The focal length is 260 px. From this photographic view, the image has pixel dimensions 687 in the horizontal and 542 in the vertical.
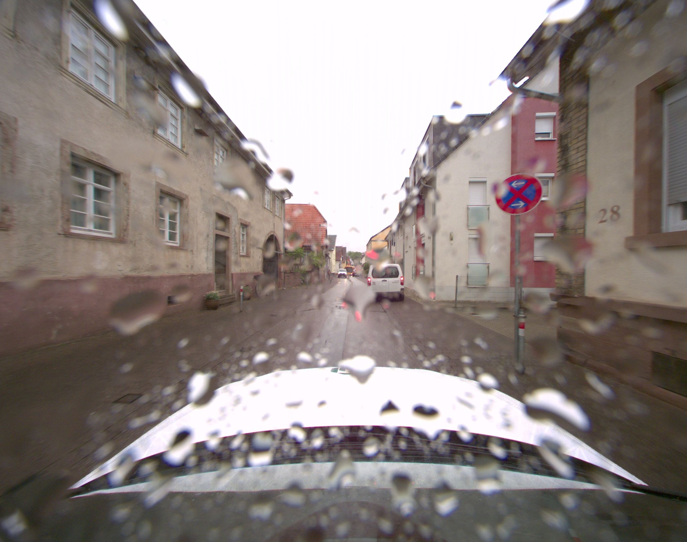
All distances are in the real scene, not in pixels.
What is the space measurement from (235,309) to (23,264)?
4.94 meters

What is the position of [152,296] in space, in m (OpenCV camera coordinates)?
(-5.00, 0.67, 6.55)

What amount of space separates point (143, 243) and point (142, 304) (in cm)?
149

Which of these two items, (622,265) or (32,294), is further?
(32,294)

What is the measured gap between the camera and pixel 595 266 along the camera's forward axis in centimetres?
382

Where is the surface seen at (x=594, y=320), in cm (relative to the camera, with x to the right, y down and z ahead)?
(364, 74, 380)

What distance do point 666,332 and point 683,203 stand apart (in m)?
1.62

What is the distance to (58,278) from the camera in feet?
15.1

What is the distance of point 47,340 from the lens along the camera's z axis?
439 centimetres

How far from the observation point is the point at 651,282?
3.12m

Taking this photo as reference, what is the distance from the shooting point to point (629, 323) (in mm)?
3331

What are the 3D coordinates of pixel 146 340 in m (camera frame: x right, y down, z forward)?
(-4.11, 1.42, 5.23)

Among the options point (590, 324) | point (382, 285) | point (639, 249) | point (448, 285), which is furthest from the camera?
point (448, 285)

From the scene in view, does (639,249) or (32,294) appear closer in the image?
(639,249)

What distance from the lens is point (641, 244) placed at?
3.18 m

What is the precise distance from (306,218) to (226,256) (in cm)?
2193

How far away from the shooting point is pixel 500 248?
12651mm

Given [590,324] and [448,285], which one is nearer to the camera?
[590,324]

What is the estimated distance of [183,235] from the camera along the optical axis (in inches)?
315

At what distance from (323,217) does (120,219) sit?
26.9m

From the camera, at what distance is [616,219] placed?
352cm

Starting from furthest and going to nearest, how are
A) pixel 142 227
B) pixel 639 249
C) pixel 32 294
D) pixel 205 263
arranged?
pixel 205 263, pixel 142 227, pixel 32 294, pixel 639 249

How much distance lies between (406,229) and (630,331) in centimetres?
1947
